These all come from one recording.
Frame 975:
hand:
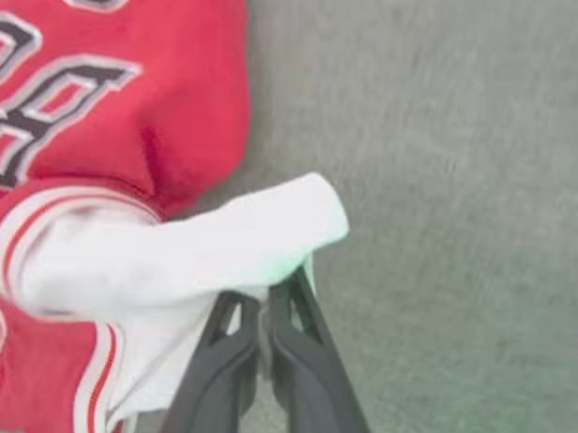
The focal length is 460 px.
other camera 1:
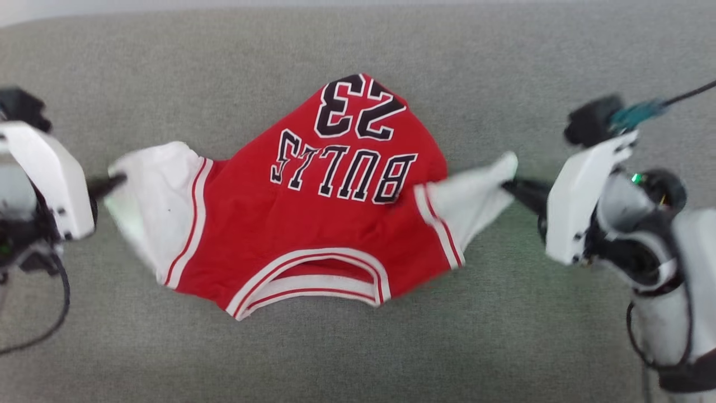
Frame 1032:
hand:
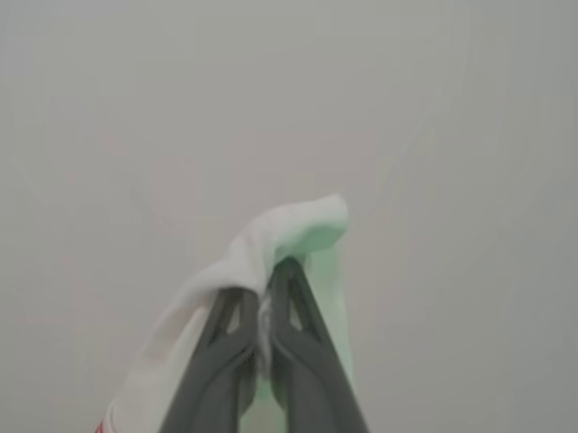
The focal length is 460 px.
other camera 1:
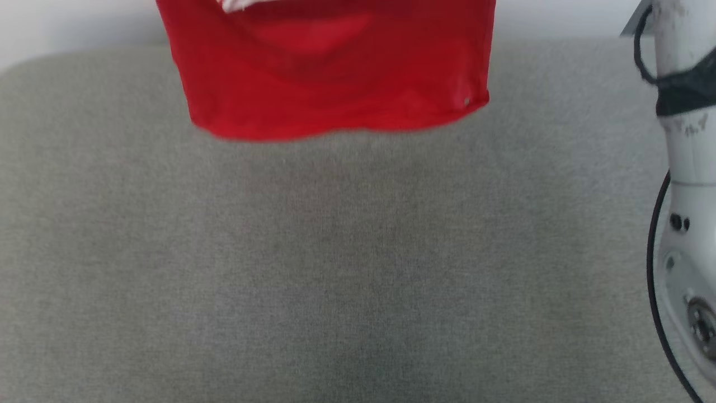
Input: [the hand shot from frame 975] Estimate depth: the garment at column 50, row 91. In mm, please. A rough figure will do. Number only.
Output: 154
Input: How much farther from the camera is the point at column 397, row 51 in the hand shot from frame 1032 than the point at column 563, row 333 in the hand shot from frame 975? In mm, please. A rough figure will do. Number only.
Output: 165
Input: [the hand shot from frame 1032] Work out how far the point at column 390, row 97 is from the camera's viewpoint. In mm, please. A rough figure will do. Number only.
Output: 328
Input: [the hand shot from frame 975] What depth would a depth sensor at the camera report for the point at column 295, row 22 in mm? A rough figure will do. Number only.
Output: 198
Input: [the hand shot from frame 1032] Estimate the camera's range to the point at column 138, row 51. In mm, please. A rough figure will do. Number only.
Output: 348
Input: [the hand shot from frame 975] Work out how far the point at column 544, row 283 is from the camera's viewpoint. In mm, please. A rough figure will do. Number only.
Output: 160
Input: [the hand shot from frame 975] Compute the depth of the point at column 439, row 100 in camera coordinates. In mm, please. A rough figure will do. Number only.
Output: 177
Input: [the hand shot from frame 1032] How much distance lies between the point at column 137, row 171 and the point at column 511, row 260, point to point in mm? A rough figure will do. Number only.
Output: 286
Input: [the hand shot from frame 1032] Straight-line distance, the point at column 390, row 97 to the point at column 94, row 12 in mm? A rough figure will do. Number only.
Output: 237
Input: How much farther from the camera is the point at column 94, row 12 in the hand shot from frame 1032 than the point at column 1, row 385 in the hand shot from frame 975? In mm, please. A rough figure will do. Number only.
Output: 170
